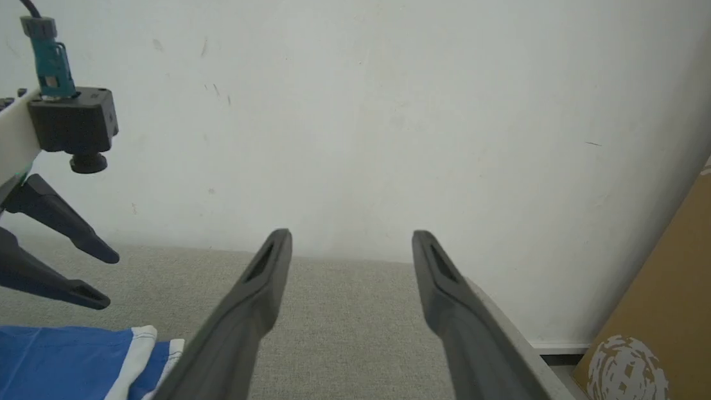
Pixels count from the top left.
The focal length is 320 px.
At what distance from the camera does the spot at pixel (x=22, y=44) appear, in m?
0.397
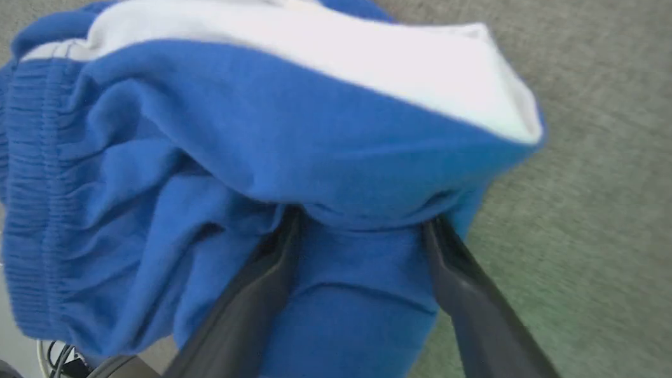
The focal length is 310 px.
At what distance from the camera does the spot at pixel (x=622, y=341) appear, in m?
0.082
